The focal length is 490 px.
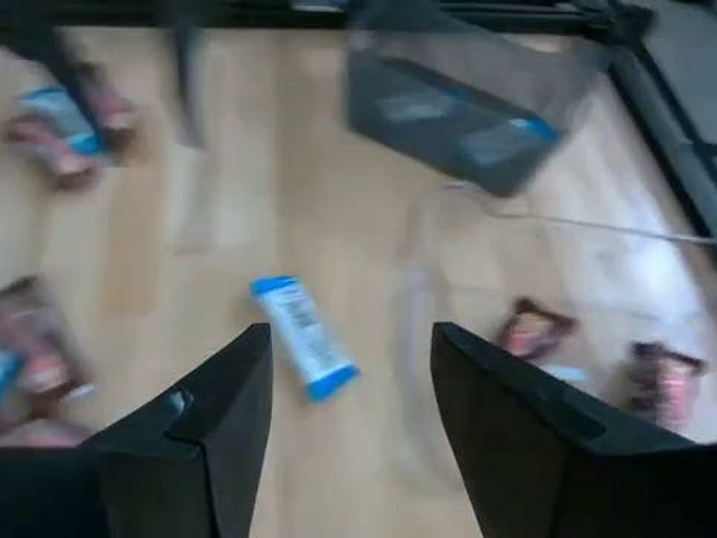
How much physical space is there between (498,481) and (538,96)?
0.448 metres

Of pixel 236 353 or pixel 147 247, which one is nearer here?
pixel 236 353

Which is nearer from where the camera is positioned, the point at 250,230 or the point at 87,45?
the point at 250,230

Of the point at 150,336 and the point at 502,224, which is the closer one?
the point at 150,336

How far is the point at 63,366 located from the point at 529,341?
299 millimetres

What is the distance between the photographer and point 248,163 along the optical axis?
41.4 cm

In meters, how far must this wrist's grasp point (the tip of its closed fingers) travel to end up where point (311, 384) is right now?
0.212

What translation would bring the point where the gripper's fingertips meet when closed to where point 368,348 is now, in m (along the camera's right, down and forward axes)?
(0.005, 0.038, 0.234)

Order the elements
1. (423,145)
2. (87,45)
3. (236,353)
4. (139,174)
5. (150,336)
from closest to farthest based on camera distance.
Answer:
(236,353) < (150,336) < (139,174) < (423,145) < (87,45)

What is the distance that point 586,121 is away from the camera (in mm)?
496

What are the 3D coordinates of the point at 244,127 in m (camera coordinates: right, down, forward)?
(-0.104, -0.128, 0.433)

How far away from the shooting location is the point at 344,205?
0.404 m

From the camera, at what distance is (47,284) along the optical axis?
332mm

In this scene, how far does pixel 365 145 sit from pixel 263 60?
0.483 feet

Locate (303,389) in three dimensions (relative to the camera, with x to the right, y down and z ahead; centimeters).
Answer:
(-3.7, 8.0, 32.3)

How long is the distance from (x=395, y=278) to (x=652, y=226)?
23.7 cm

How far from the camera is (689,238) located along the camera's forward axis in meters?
0.433

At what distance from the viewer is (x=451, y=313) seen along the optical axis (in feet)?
1.206

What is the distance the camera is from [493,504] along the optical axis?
82 mm

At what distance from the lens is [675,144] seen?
46.8cm

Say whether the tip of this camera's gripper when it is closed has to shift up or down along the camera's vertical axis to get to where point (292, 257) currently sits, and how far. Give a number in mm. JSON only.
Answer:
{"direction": "up", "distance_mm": 27}

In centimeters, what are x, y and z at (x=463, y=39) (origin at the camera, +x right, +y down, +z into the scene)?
(9.7, -21.3, 45.8)

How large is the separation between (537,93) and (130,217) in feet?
1.225

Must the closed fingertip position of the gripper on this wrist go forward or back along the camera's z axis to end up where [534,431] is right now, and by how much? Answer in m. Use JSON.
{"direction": "back", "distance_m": 0.041}

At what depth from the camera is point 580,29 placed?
56.1cm

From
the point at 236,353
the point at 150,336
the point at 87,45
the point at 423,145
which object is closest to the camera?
the point at 236,353

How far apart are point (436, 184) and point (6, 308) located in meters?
0.339
